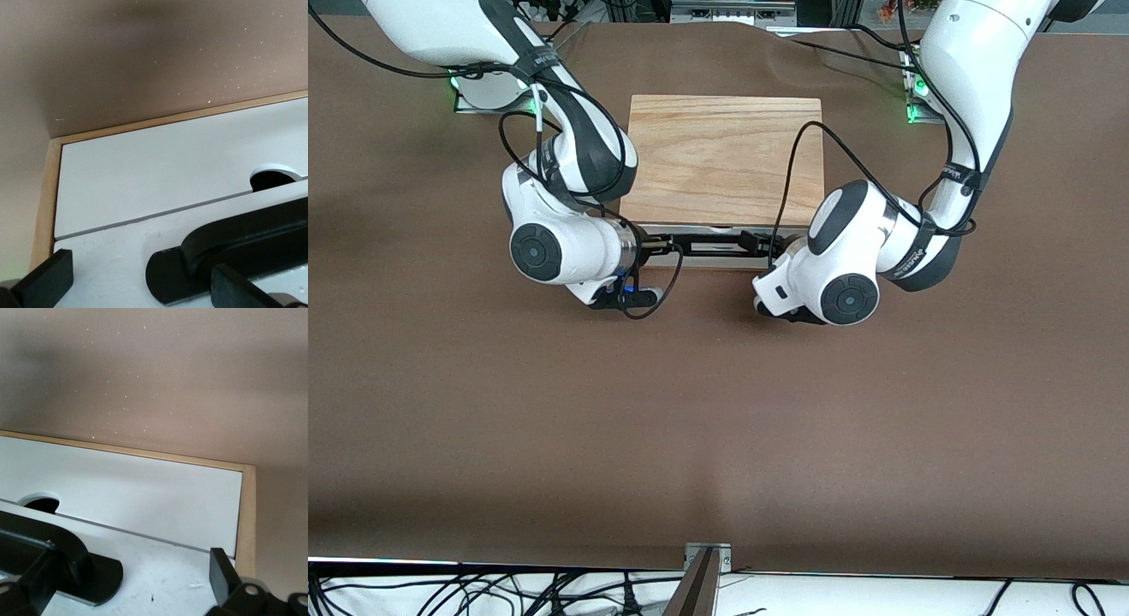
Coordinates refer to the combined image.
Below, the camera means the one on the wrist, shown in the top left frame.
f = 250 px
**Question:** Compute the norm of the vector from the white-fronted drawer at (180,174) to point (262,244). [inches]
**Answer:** Best guess: 4 inches.

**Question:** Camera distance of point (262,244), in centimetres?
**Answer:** I'd say 13 centimetres.

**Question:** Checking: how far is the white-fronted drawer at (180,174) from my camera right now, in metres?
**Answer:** Roughly 0.21 metres.

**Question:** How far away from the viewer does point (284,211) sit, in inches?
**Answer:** Depth: 6 inches.

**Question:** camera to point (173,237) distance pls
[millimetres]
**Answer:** Its depth is about 167 millimetres.

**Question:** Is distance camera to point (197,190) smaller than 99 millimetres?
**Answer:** nope

